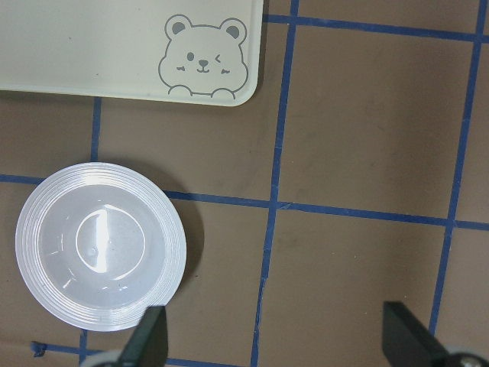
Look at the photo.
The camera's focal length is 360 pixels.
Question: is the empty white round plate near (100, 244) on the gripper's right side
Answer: No.

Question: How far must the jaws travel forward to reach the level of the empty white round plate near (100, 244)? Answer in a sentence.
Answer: The empty white round plate near (100, 244) lies ahead of the gripper tips, along the gripper axis, by 31.9cm.

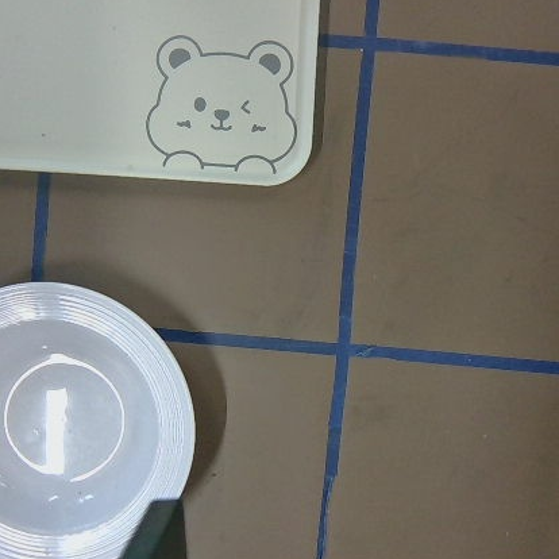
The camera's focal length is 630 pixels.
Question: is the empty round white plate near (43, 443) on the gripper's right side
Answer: No.

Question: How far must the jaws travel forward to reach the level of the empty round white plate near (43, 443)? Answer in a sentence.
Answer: The empty round white plate near (43, 443) lies ahead of the gripper tips, along the gripper axis, by 32.8cm.

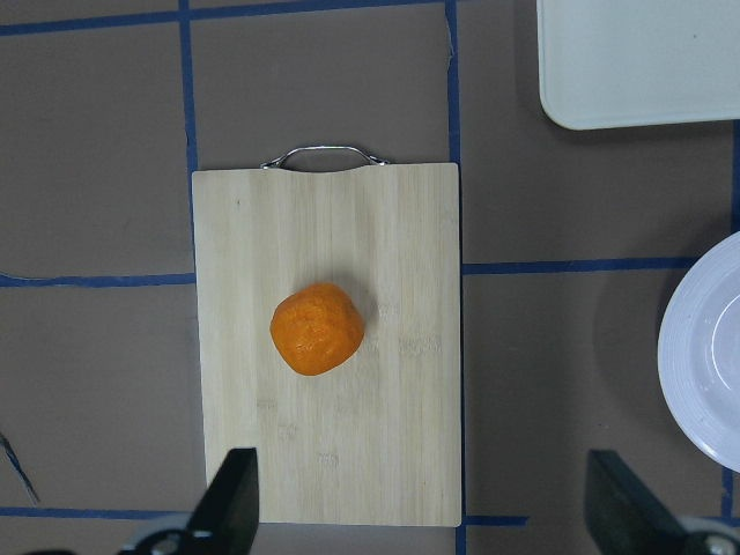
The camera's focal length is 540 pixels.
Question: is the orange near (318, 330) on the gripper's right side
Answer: No.

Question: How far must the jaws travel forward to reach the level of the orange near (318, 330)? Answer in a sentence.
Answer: The orange near (318, 330) lies ahead of the gripper tips, along the gripper axis, by 26.3cm.

